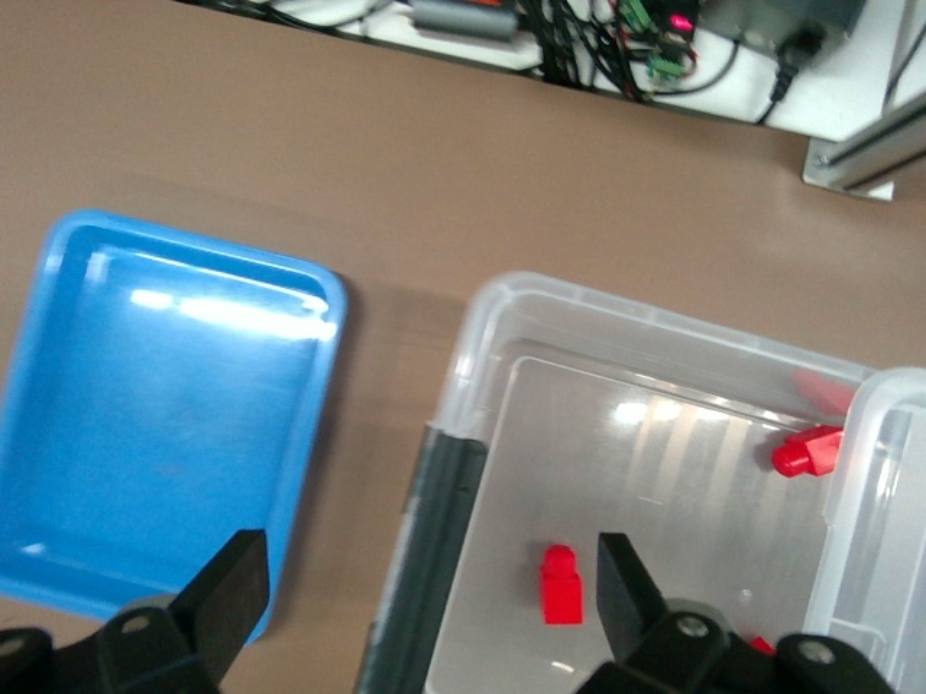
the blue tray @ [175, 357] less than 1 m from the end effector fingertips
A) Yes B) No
A) Yes
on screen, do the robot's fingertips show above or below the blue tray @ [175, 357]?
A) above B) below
B) below
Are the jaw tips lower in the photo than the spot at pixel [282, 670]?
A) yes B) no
B) no
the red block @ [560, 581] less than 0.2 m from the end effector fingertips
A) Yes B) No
B) No
